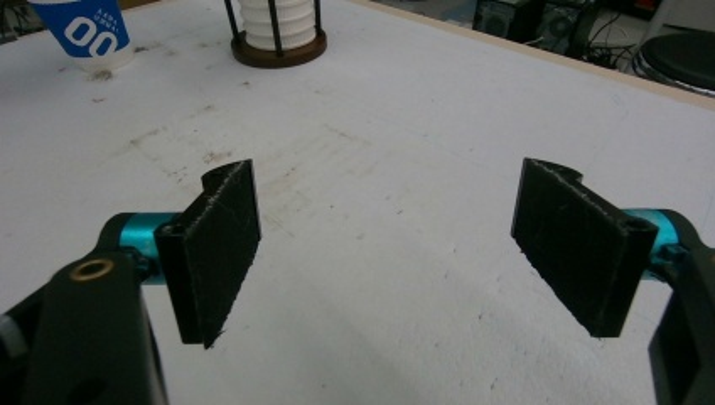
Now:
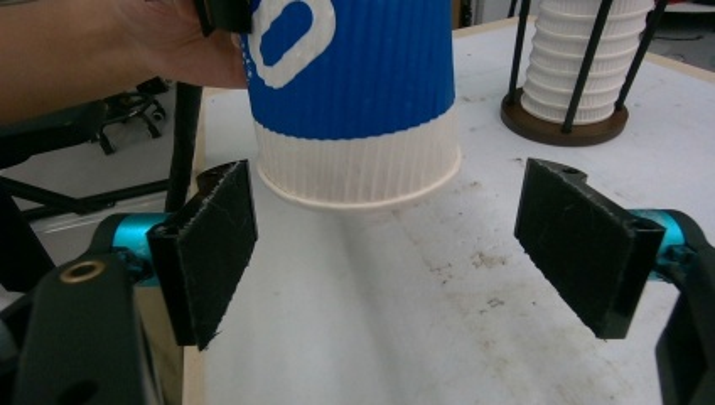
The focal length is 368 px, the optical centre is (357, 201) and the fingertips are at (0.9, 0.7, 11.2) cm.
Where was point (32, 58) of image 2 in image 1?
out of view
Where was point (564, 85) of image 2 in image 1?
[265, 16]
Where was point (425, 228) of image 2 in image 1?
[164, 147]
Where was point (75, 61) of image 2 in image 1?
out of view
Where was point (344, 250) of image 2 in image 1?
[84, 182]
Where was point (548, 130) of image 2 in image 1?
[267, 57]
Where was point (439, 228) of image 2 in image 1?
[176, 144]
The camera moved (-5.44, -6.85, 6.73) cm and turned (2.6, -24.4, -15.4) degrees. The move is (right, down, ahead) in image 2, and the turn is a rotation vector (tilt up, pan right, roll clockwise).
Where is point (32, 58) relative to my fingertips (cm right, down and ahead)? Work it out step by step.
Match in image 1: out of view, so can't triangulate
Depth ~ 23.5 cm
Right of the camera ~ -20.9 cm
Down from the camera ~ -9.3 cm
Offset = (right, down, depth) - fingertips = (-20.9, -9.3, 23.5) - (0.9, 0.7, 11.2) = (-21.8, -10.0, 12.3) cm
Between the fingers? no
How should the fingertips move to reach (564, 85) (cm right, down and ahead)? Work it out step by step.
Match in image 1: (265, 16)
Lens distortion: small
With the camera's turn undone = (265, 16) rotated by (-2.6, 24.4, 15.4) degrees = (473, 38)
Parallax in x = 473 - 564 = -91 px
Pixels from centre = 473 - 357 = 116 px
Depth = (focal length * move right - pixels from centre * move ahead) / parallax = (368 * (-5.44) - 116 * 6.73) / (-91) = (-2001.92 - 780.68) / (-91) = -2782.6 / (-91) = 30.6 cm
Right of the camera ~ 17.4 cm
Down from the camera ~ -9.8 cm
Offset = (right, down, depth) - fingertips = (17.4, -9.8, 30.6) - (0.9, 0.7, 11.2) = (16.5, -10.5, 19.4) cm
Between the fingers? no
